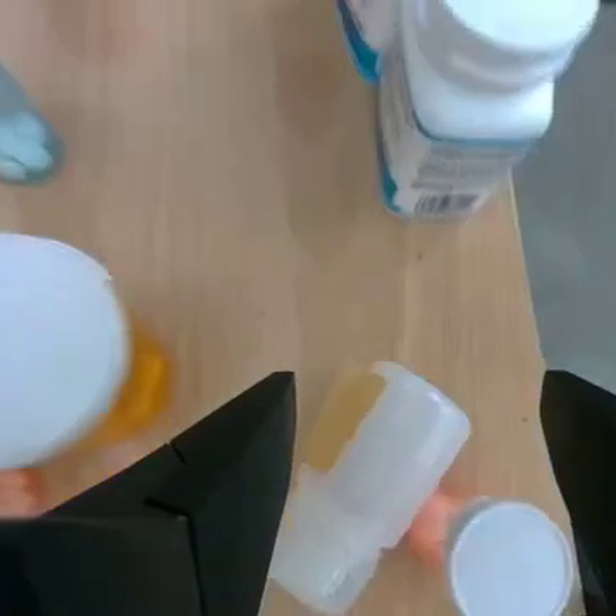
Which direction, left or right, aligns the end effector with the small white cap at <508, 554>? Right.
